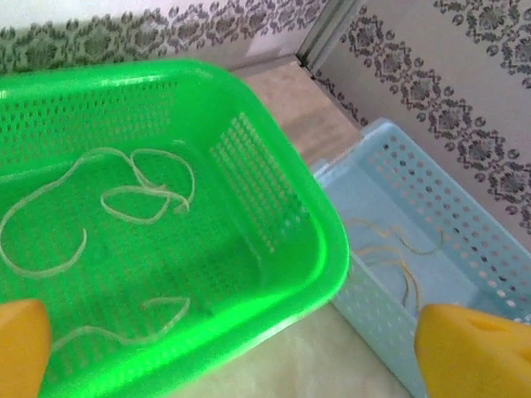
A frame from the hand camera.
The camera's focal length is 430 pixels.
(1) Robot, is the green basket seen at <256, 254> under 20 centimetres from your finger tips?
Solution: no
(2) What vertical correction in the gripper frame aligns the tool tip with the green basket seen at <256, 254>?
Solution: 20.1 centimetres down
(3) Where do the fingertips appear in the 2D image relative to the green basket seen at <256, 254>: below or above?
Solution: below
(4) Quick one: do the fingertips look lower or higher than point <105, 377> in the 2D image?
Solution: higher
